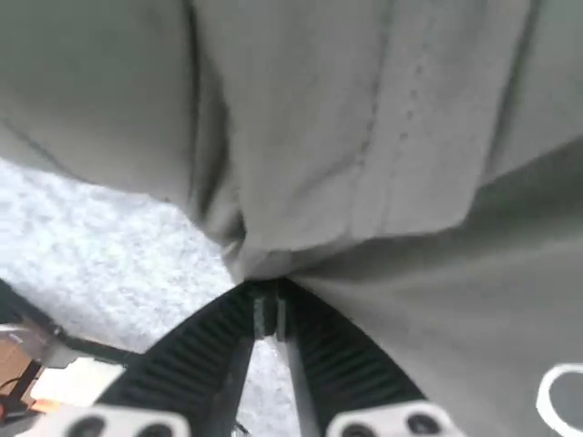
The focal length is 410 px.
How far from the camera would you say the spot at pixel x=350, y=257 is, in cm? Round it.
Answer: 12 cm
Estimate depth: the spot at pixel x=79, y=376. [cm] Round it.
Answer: 21 cm
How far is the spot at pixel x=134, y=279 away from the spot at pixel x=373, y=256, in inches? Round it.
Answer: 3 in
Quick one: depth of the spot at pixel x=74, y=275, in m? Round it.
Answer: 0.15 m
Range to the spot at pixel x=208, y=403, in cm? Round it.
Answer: 8 cm
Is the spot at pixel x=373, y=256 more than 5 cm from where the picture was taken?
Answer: yes
